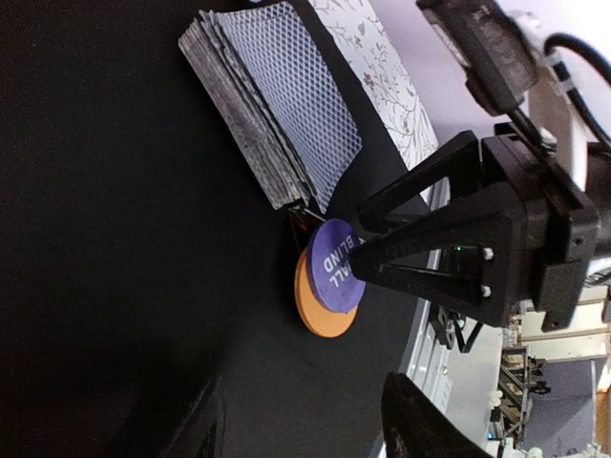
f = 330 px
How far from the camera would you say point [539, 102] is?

4.2 inches.

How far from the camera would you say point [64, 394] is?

2.8 inches.

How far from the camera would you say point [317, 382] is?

6.1 inches.

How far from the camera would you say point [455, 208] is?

4.7 inches.

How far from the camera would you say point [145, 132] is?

4.2 inches.

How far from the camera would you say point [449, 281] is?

5.6 inches.

